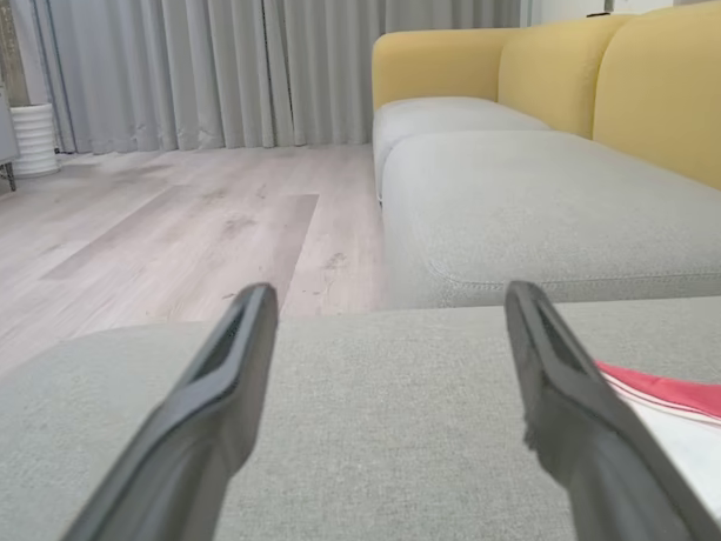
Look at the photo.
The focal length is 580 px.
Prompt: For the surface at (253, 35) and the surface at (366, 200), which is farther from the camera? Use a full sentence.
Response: Of the two, the surface at (253, 35) and the surface at (366, 200), the farther is the surface at (253, 35).

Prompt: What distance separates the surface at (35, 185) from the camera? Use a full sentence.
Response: The distance from the camera to the surface at (35, 185) is 284 centimeters.

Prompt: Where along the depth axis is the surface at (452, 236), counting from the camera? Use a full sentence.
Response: From the lens, the surface at (452, 236) is about 75 centimeters away.

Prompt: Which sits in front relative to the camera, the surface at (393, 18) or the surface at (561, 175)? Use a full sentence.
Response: Between the surface at (393, 18) and the surface at (561, 175), the lens is nearest to the surface at (561, 175).

